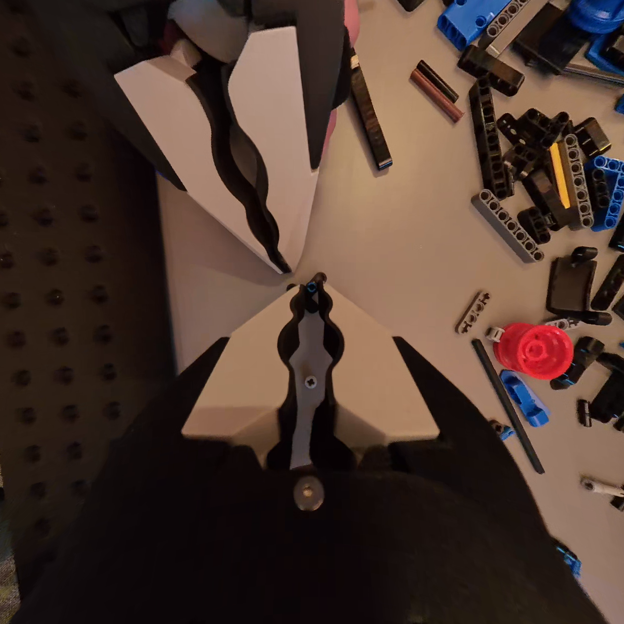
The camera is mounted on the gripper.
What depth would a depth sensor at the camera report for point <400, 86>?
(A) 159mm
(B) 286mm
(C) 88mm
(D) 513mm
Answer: A
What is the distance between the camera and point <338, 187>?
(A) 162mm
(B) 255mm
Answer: A
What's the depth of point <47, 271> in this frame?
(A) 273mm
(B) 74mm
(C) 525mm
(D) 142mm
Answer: D
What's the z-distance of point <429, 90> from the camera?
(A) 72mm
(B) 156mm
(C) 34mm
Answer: B
